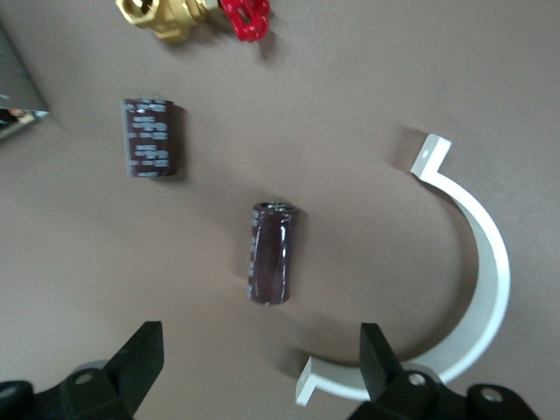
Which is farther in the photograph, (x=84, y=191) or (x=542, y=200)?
(x=84, y=191)

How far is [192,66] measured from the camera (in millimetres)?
215

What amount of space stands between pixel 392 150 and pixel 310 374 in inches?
6.35

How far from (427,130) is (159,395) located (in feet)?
0.946

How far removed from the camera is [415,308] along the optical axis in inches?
9.36

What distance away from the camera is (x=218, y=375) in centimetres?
26.9

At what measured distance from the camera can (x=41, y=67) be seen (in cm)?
22.5

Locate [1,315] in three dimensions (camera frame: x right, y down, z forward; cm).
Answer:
(-23.2, 8.4, 27.7)

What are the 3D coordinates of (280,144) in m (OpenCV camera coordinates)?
(-0.002, -0.045, 0.221)

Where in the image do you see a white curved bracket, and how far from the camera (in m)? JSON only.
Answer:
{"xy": [479, 289], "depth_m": 0.224}

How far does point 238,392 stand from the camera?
0.271 meters

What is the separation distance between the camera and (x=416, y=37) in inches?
7.77

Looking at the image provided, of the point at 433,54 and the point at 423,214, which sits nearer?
the point at 433,54

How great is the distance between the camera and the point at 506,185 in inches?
8.33

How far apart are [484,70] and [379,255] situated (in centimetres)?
12.9

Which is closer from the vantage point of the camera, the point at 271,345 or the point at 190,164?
the point at 190,164

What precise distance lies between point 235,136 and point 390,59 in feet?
0.348

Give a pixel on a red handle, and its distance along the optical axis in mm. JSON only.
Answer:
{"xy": [250, 24], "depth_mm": 175}

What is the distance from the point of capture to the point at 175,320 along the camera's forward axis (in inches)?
10.27
